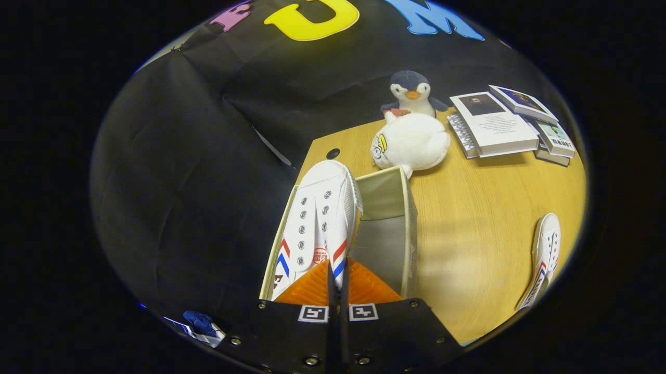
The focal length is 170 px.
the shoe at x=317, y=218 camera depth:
15 cm
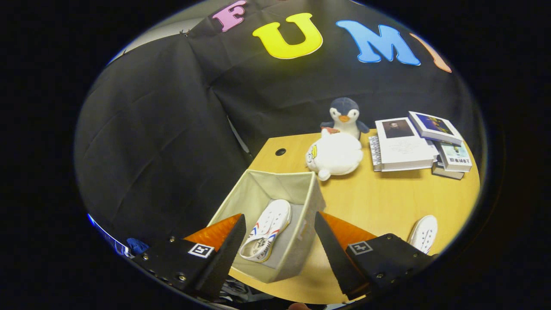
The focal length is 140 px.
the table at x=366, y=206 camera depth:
31 cm
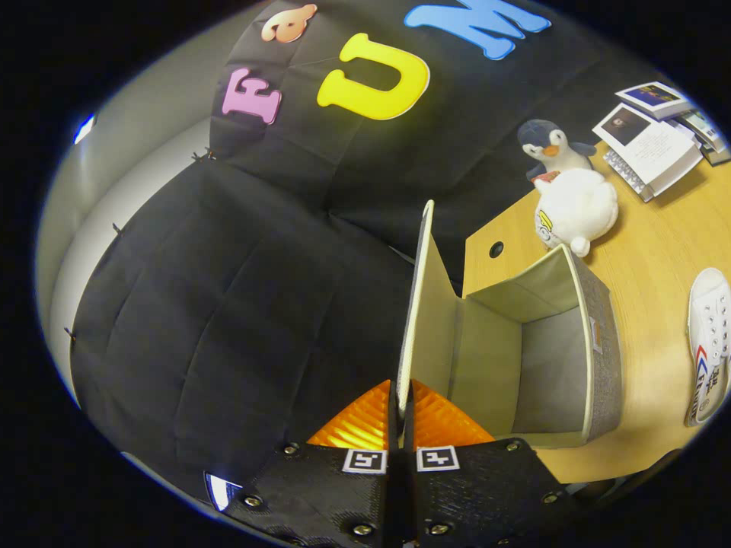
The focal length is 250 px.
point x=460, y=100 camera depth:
48 cm
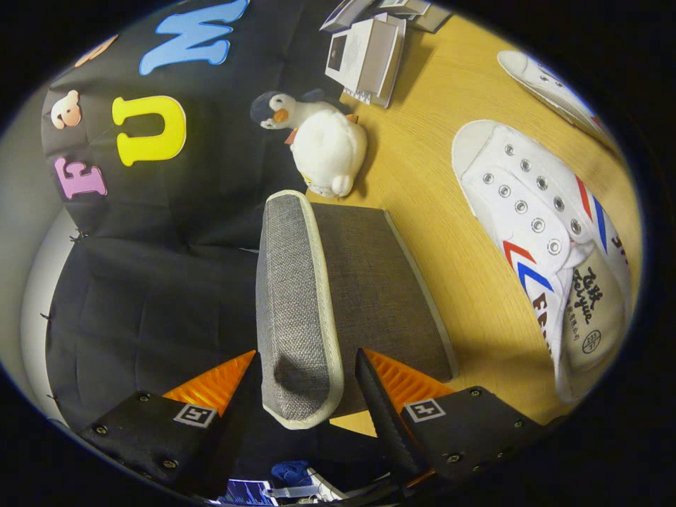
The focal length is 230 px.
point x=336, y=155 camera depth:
35 cm
